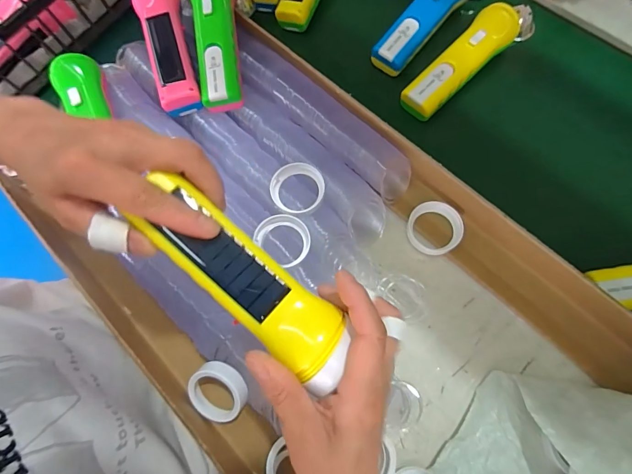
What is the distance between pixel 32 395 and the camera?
21.7cm

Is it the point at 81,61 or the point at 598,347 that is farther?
the point at 81,61

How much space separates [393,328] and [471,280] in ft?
0.584

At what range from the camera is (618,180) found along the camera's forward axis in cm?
42.6

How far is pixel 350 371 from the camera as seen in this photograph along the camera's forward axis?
7.99 inches

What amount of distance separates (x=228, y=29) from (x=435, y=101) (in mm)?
241

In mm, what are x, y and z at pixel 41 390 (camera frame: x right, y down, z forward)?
(-166, 93, 223)

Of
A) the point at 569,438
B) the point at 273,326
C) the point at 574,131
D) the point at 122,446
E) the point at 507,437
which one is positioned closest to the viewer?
the point at 273,326

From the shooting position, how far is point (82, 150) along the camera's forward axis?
20.2cm

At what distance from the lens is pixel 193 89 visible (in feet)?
1.264

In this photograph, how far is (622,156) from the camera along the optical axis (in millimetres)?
431

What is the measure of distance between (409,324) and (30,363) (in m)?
0.304

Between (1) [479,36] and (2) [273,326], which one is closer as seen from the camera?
(2) [273,326]

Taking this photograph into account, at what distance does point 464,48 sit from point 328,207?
0.818ft

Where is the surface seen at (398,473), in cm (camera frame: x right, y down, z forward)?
(7.2, 20.6, 31.9)

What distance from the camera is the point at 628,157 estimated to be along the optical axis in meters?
0.430

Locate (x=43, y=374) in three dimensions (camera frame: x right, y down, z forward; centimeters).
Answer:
(-17.2, 8.7, 23.2)

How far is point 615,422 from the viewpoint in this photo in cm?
27.9

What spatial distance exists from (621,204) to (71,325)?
0.572m

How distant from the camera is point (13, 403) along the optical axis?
20.6cm

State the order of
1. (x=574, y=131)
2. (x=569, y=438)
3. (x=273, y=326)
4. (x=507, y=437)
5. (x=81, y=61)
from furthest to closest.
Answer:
(x=574, y=131)
(x=81, y=61)
(x=507, y=437)
(x=569, y=438)
(x=273, y=326)

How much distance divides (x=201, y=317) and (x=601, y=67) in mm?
558

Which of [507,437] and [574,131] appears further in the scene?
[574,131]
